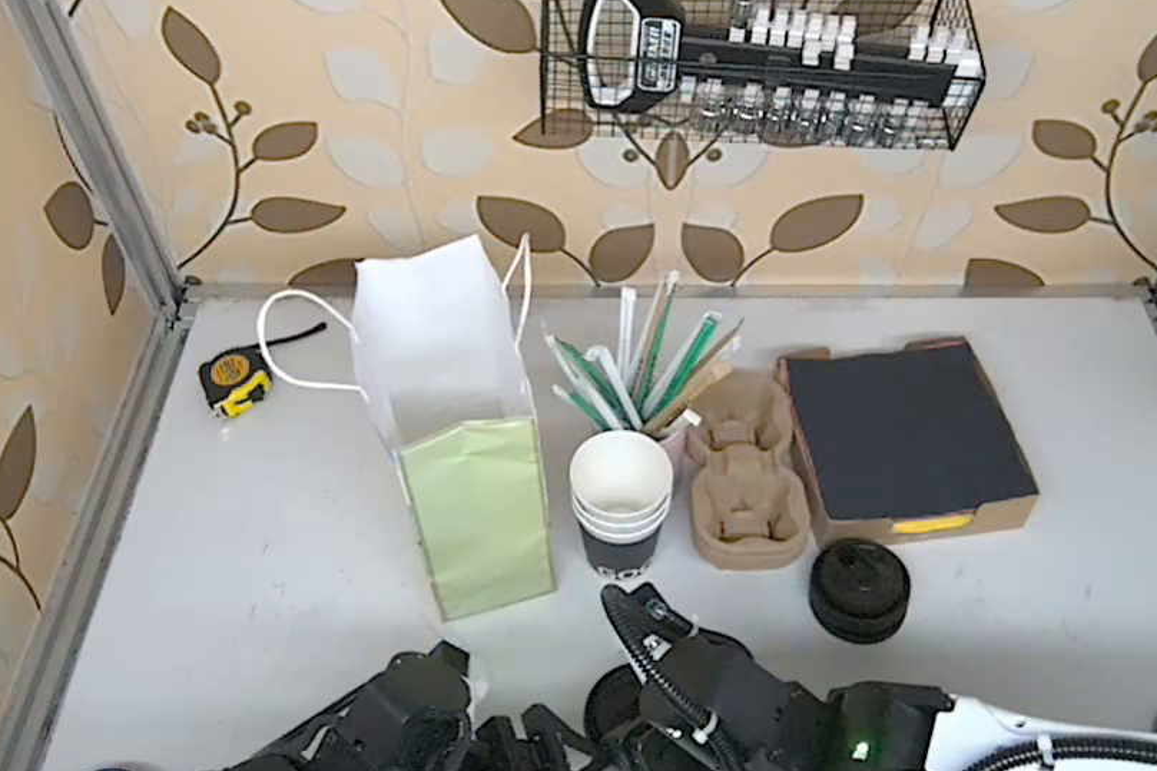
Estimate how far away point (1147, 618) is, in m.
0.961
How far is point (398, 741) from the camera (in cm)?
62.1
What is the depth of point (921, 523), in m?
0.988
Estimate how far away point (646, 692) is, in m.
0.622
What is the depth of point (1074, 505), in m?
1.039
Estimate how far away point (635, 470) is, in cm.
91.8
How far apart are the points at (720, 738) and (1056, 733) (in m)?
0.169
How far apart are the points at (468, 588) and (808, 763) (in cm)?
40.1
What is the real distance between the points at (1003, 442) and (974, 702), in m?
0.531
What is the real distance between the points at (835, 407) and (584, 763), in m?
0.470
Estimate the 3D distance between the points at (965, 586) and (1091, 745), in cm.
50.2
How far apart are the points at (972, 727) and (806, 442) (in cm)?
50.2
